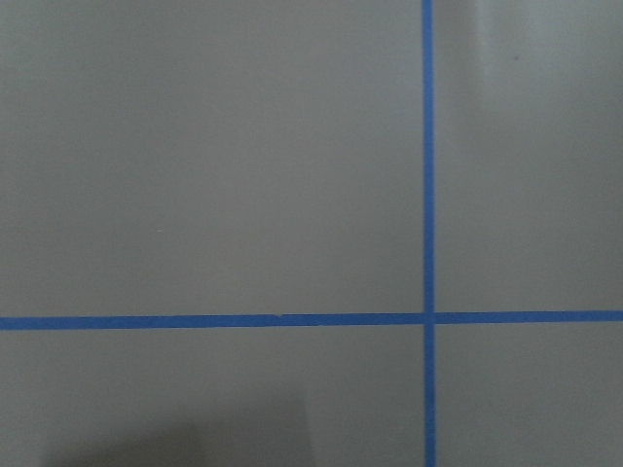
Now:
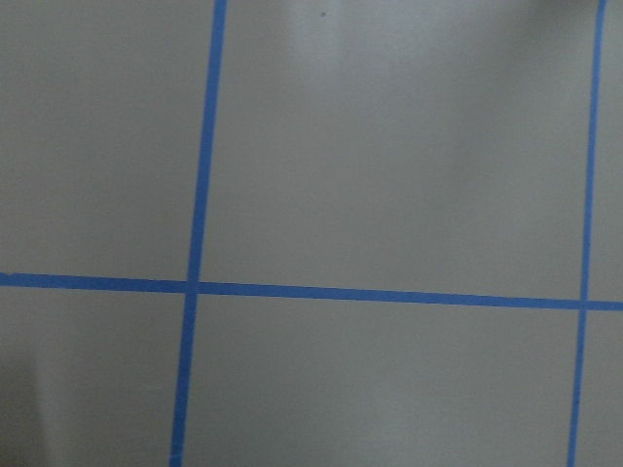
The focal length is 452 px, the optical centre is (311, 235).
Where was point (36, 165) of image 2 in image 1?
[380, 224]
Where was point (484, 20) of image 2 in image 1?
out of view
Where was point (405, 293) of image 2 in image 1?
out of view
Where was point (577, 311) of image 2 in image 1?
out of view
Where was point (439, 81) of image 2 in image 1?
out of view
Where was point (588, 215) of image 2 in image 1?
out of view
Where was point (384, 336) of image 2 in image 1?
out of view
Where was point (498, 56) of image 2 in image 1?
out of view
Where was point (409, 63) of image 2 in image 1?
out of view
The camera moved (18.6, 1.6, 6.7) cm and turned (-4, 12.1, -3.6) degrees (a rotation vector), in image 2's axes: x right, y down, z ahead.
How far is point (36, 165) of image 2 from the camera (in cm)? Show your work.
In image 1: (380, 224)
Lens distortion: small
Corrected for the turn = (380, 224) rotated by (4, -12.1, 3.6) degrees = (286, 194)
Shift in x = 286 − 36 = 250 px
Pixels from centre = 286 − 311 = -25 px
Depth = (focal length × move right − pixels from centre × move ahead) ÷ shift = (452 × 18.6 − (-25) × 6.7) ÷ 250 = (8407.2 − (-167.5)) ÷ 250 = 8574.7 ÷ 250 = 34.3 cm
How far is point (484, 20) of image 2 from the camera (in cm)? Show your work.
In image 1: out of view, so can't triangulate
Estimated depth ≈ 48.7 cm
